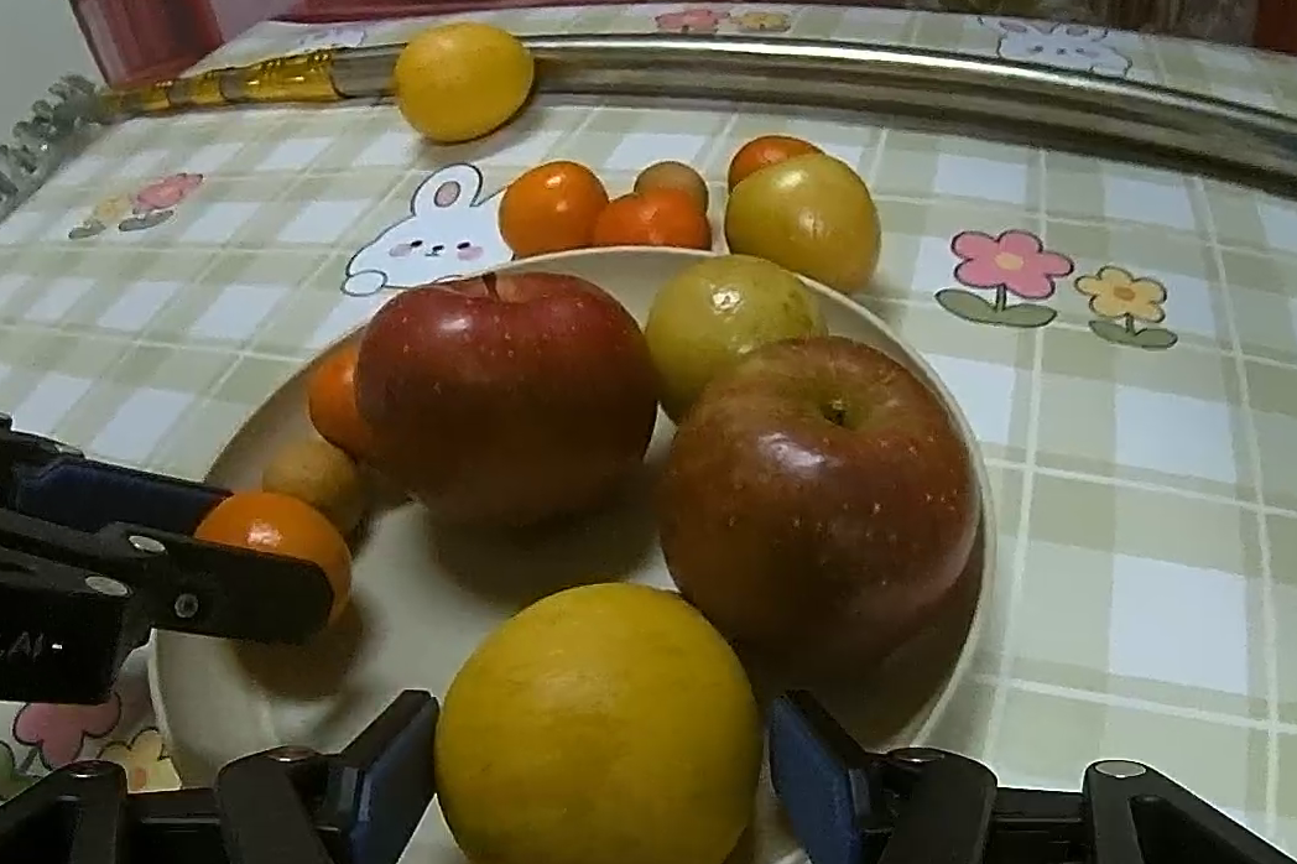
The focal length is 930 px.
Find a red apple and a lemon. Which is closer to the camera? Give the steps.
Red apple: at (504, 393), depth: about 19.5 cm
Lemon: at (600, 733), depth: about 12.0 cm
Depths: 12.0 < 19.5
Closer to the camera: lemon
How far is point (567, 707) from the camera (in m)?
0.122
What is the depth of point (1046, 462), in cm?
22.4
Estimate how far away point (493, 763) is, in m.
0.122
